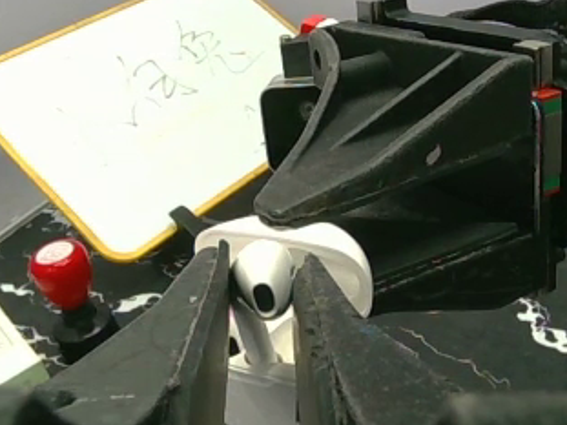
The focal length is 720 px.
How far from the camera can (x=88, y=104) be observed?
56.5cm

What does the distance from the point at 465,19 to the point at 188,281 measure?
172 mm

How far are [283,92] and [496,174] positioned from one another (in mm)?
123

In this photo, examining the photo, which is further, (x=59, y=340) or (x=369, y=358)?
(x=59, y=340)

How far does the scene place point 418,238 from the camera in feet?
0.654

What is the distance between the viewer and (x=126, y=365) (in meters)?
0.089

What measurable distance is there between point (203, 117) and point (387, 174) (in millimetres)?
432

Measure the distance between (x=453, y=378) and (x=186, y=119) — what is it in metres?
0.305

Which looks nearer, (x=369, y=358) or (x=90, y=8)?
(x=369, y=358)

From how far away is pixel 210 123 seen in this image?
0.588 metres

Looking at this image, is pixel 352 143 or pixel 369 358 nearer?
pixel 369 358

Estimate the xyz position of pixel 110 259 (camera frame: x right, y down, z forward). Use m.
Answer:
(-0.121, 0.033, 0.498)

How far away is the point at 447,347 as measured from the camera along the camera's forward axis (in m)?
0.414

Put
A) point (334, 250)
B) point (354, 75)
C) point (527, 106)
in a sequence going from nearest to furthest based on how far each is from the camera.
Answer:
point (334, 250) → point (527, 106) → point (354, 75)

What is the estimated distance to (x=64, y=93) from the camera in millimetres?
564

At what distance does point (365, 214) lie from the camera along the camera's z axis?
0.212 metres

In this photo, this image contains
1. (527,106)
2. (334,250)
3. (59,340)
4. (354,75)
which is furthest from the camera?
(59,340)

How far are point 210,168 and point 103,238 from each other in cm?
10.5

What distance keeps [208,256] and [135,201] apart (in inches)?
15.46

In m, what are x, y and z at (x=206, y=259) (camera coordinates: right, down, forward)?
(-0.015, 0.009, 0.141)

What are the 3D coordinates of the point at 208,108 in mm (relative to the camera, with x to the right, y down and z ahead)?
(-63, -87, 598)

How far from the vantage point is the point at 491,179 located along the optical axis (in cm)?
20.8

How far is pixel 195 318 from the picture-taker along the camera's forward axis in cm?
10.7
